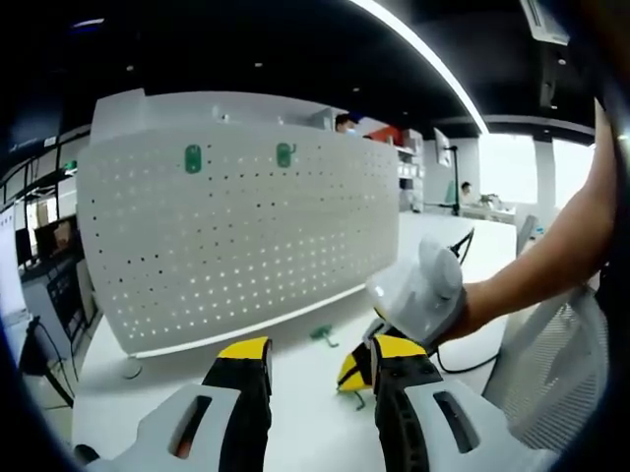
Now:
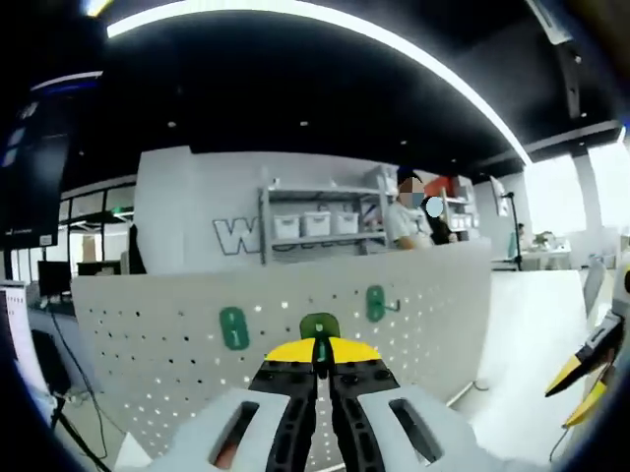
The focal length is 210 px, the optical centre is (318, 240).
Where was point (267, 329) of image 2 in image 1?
[214, 160]
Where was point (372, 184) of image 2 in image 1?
[318, 124]
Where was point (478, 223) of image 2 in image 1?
[423, 175]
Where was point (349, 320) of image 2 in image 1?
[265, 161]
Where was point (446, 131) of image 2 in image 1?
[401, 85]
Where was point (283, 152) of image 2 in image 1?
[235, 92]
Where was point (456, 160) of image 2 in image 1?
[407, 113]
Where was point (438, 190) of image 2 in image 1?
[385, 137]
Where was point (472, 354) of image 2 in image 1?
[383, 238]
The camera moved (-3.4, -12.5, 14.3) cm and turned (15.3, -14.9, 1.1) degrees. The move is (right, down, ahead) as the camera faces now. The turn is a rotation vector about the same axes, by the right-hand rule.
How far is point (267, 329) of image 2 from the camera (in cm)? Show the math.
Match in image 1: (214, 160)
Lens distortion: too large to triangulate
Depth ≈ 18.4 cm
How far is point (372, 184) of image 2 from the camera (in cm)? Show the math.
Match in image 1: (318, 124)
Lens distortion: too large to triangulate
Depth ≈ 286.6 cm
